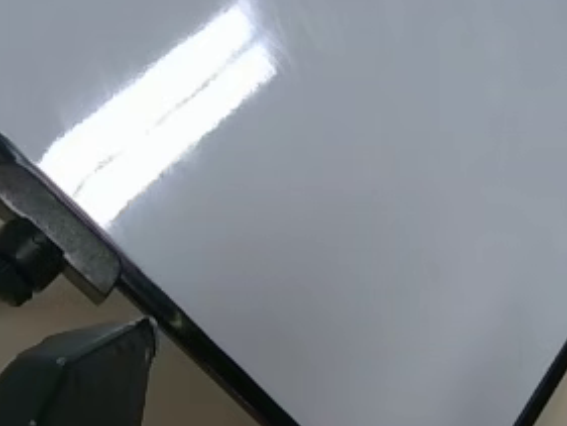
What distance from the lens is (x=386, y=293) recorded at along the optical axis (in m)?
0.169

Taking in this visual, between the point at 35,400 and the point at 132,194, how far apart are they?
8.4 cm

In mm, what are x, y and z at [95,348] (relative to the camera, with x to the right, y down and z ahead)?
(-20, 14, 85)

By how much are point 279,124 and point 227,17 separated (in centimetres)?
2.5

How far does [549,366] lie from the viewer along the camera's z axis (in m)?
0.179

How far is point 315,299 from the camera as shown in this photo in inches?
6.35

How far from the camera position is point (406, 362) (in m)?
0.165

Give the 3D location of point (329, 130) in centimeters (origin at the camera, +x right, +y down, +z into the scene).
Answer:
(1.0, -1.8, 17.6)

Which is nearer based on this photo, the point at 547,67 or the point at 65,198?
the point at 65,198

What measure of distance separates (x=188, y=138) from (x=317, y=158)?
0.029 metres

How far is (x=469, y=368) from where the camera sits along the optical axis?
171mm

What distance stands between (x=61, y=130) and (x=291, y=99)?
1.93 inches

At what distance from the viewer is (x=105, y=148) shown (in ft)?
0.504

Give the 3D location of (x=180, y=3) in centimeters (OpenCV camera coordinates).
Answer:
(-2.1, -4.3, 17.0)

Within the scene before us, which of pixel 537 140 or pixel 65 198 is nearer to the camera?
pixel 65 198

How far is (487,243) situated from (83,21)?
0.100 metres

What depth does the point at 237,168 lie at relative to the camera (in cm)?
16.4

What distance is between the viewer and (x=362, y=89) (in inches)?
7.18

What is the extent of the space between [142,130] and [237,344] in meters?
0.045

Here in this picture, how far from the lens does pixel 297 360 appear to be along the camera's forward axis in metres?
0.155
